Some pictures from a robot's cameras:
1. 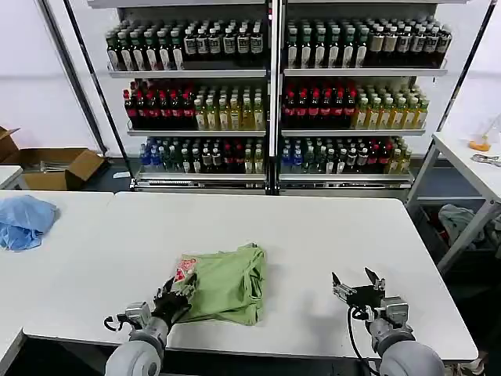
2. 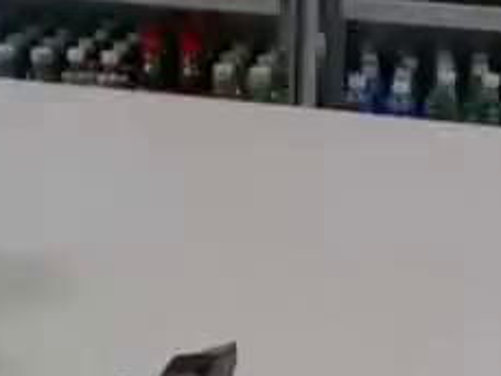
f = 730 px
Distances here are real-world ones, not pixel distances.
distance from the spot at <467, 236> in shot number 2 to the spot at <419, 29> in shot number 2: 1.1 m
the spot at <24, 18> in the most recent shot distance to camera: 1.7 m
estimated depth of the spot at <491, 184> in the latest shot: 0.5 m
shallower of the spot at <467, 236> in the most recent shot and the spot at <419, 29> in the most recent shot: The spot at <467, 236> in the most recent shot
